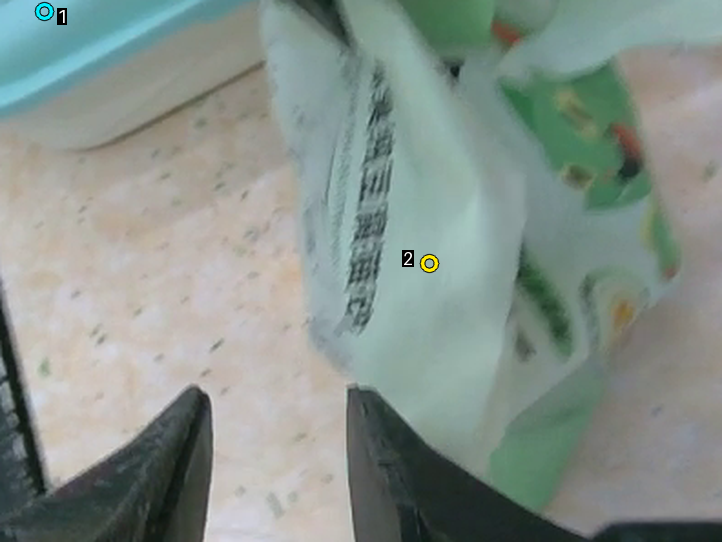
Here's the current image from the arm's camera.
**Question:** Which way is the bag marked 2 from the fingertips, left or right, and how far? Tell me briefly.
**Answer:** Approximately 3.6 centimeters right.

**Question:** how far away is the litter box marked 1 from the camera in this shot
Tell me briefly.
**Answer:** Maybe 36.9 centimeters.

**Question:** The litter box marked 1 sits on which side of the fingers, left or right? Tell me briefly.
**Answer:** Hmm, left.

